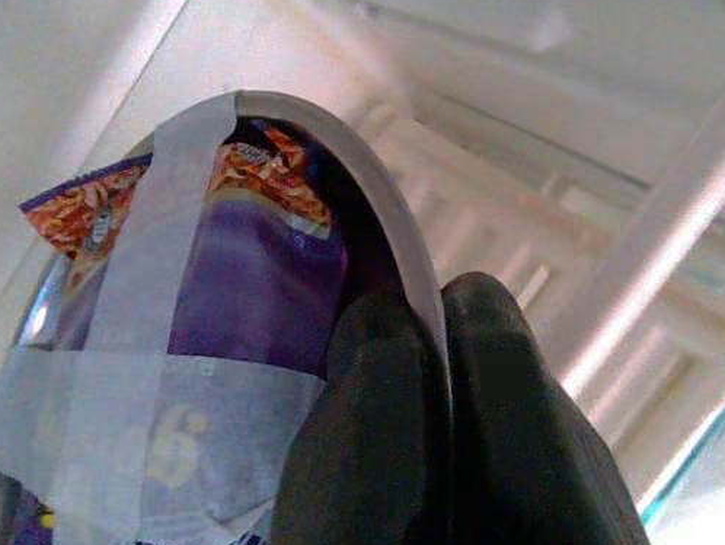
Q1. Give the pixel coordinates of any tape.
A1. [141, 385]

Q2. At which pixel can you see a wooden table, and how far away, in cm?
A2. No wooden table visible.

